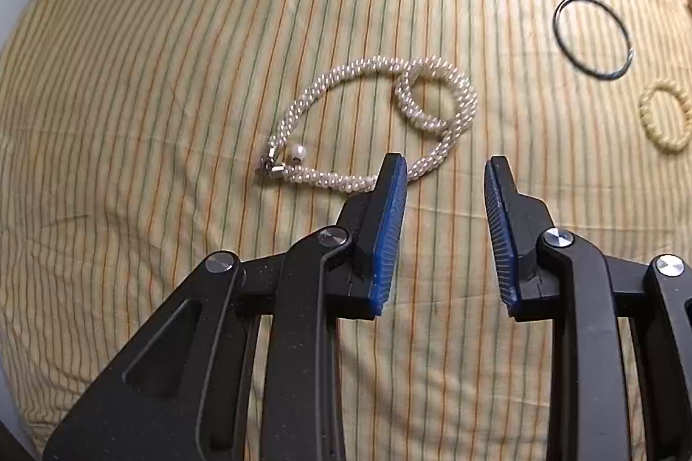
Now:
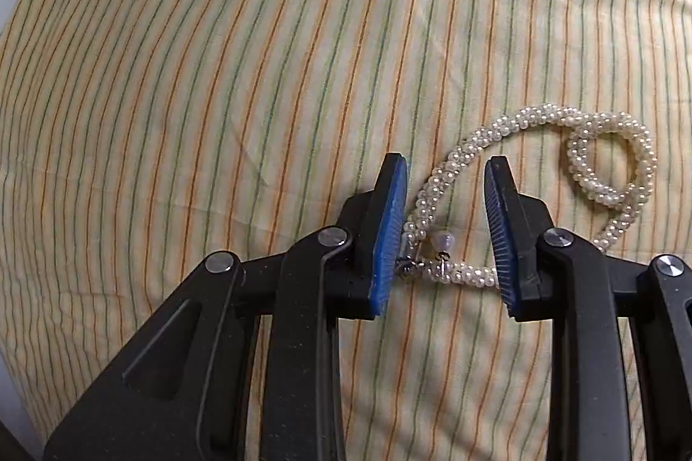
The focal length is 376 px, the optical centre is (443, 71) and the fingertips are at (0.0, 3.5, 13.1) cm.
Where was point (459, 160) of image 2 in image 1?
[308, 95]
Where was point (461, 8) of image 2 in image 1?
out of view
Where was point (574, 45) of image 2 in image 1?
[406, 17]
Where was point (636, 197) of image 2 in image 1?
[454, 123]
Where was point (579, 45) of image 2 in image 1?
[410, 17]
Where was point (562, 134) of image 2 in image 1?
[393, 80]
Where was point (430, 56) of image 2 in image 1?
[296, 32]
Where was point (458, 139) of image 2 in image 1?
[309, 83]
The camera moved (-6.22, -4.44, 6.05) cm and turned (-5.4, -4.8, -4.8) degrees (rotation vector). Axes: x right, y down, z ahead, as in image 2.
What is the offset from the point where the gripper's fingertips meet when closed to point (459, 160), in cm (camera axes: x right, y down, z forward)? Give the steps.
In image 1: (308, 95)
Lens distortion: small
With the camera's turn undone = (308, 95) rotated by (5.4, 4.8, 4.8) degrees = (343, 50)
Parallax in x = 343 - 459 = -116 px
Pixels from centre = 343 - 443 = -100 px
Depth = (focal length · move right - pixels from centre · move ahead) / parallax = (376 · (-6.22) - (-100) · 6.05) / (-116) = (-2338.72 - (-605)) / (-116) = -1733.72 / (-116) = 14.9 cm
Right of the camera = (x - centre x) · depth / focal length = (459 - 443) · 14.9 / 376 = 0.6 cm
Down from the camera = (y - centre y) · depth / focal length = (160 - 71) · 14.9 / 376 = 3.5 cm
From the fingertips = (right, down, depth) - fingertips = (0.6, 3.5, 14.9) - (0.0, 3.5, 13.1) = (0.6, 0.0, 1.8) cm
Would the fingertips close on that exact spot? no
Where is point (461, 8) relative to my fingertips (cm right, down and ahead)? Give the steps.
In image 1: out of view, so can't triangulate
Depth by eye ≈ 16.4 cm
Right of the camera = (x - centre x) · depth / focal length = (461 - 443) · 16.4 / 376 = 0.8 cm
Down from the camera = (y - centre y) · depth / focal length = (8 - 71) · 16.4 / 376 = -2.7 cm
From the fingertips = (right, down, depth) - fingertips = (0.8, -2.7, 16.4) - (0.0, 3.5, 13.1) = (0.8, -6.2, 3.3) cm
Would the fingertips close on that exact spot? no
